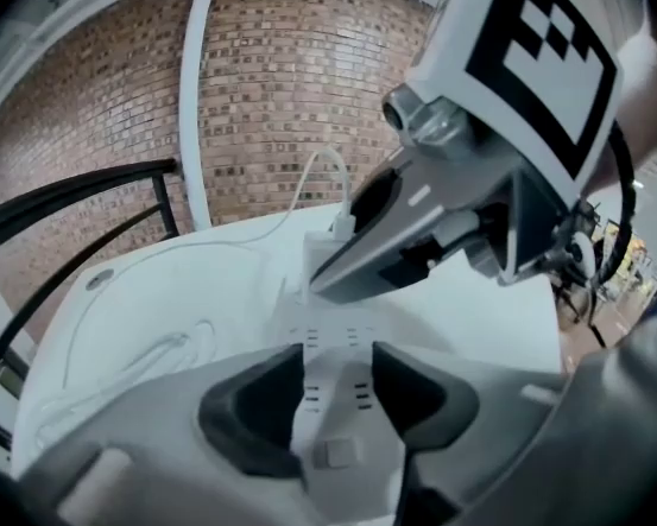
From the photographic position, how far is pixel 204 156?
31.79 inches

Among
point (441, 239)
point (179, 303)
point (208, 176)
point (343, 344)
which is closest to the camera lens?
point (441, 239)

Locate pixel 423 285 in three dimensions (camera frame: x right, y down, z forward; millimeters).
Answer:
(124, 30, 218)

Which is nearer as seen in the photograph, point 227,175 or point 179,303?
point 179,303

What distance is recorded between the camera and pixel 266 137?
0.850 meters

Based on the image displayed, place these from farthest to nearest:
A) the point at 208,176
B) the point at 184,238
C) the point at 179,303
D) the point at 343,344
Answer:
the point at 208,176 → the point at 184,238 → the point at 179,303 → the point at 343,344

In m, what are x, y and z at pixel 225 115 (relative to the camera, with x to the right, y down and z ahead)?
(-0.568, -0.805, 0.725)

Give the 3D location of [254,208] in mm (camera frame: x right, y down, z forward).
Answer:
(-463, -342, 1047)

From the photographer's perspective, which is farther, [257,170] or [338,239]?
[257,170]

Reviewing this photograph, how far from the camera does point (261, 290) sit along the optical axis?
8.15 inches

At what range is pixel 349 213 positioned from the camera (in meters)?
0.138

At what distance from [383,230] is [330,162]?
1.098 metres

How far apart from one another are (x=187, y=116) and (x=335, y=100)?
804mm

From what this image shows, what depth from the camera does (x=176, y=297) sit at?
7.19 inches

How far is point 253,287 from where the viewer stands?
21.0cm

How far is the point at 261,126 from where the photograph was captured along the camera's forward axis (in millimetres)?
812

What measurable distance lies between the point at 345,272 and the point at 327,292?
0.94 inches

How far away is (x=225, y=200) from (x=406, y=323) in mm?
1164

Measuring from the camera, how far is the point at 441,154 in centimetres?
7.6

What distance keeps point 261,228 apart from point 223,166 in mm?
831

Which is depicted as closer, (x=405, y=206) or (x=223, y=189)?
(x=405, y=206)

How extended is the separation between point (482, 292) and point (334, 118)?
113.3cm

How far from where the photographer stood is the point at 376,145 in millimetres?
1011
